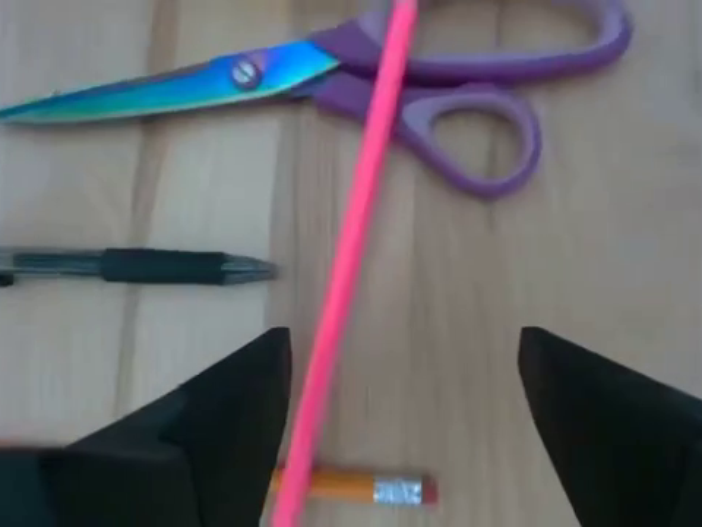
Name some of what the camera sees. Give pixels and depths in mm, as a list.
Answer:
- scissors (345, 94): 148 mm
- pink pencil (360, 220): 144 mm

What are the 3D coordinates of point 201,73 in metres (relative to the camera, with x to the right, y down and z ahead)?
(-0.048, -0.061, 0.153)

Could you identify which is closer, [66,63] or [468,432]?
[468,432]

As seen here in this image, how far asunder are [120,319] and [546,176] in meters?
0.14

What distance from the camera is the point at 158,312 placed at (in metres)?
0.15

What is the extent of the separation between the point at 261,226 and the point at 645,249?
0.401 feet

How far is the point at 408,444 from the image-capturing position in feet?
0.48

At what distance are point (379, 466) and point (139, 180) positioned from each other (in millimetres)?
120

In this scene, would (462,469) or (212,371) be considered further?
(462,469)

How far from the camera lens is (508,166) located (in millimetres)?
151

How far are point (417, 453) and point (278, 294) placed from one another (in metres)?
0.07

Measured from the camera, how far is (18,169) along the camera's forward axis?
0.16 m

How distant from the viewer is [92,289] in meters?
0.16

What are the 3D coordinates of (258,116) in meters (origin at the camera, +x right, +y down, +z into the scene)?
(-0.031, -0.049, 0.158)

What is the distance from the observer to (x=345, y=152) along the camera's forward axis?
15.5 centimetres

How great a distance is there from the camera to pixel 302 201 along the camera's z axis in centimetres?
15.4

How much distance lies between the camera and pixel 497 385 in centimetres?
14.5
